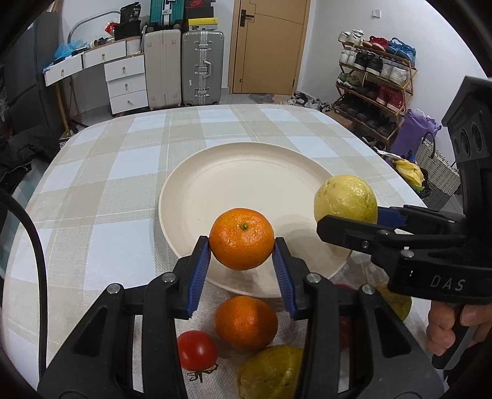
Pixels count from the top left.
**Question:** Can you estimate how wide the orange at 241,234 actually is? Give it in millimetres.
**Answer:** My estimate is 41 millimetres.

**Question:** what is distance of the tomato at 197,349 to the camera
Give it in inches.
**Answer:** Estimated at 3.8 inches.

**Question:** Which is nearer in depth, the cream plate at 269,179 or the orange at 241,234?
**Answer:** It's the orange.

